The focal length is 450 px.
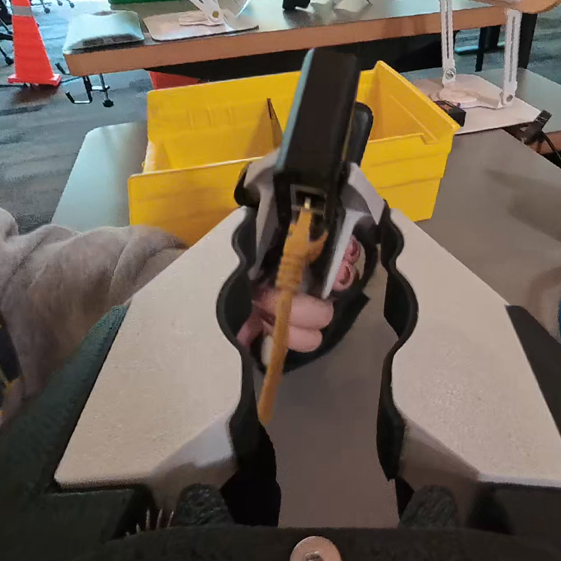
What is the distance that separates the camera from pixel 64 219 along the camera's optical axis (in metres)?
0.527

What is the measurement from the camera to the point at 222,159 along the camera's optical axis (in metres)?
0.570

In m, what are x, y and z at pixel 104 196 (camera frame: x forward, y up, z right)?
(0.558, 0.104, -0.207)

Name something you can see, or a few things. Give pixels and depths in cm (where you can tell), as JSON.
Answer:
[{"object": "yellow bin", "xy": [218, 157]}, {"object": "grey table", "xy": [510, 238], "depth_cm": 40.9}, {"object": "yellow cord", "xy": [285, 297]}, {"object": "switch", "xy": [320, 116], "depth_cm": 14.9}]

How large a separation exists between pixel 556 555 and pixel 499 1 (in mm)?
618

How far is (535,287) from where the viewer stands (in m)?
0.357

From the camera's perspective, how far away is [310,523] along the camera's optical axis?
9.93 inches

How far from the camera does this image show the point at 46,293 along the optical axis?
0.326m

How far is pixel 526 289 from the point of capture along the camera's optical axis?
14.05 inches

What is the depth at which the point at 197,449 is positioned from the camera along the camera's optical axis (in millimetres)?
70

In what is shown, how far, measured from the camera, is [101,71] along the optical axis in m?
0.682

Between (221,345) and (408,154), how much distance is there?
0.343 meters

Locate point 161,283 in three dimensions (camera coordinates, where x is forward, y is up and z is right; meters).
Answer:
(0.104, 0.000, -0.026)
